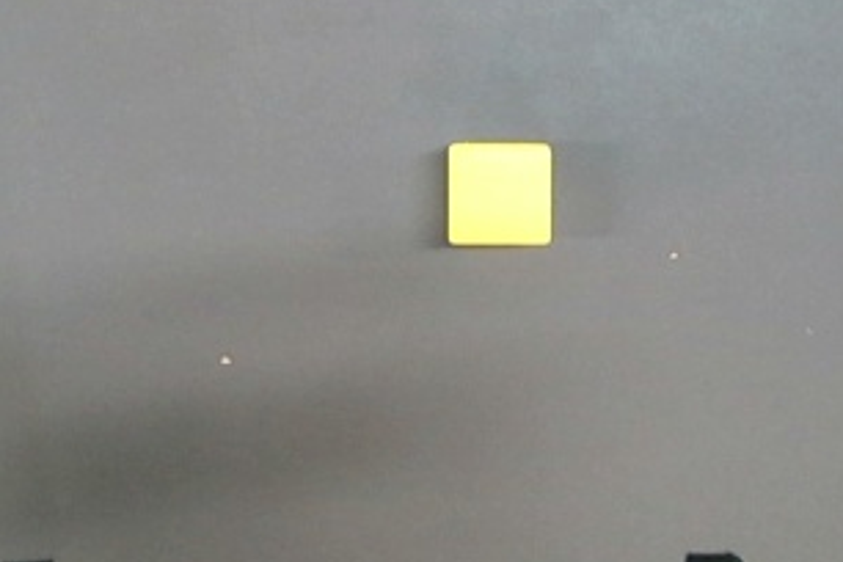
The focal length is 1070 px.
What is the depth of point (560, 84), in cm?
55.6
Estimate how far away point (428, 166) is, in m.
0.563
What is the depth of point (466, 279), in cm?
56.6
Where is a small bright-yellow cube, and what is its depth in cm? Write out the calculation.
Pixel: (500, 183)
Opposite edges: (450, 195), (552, 195)
Size in pixels = 552 - 450 = 102 px
Physical size: about 5.0 cm
Distance from the camera = focal length * physical size / size in pixels = 1070 * 5.0 / 102 = 52.5 cm
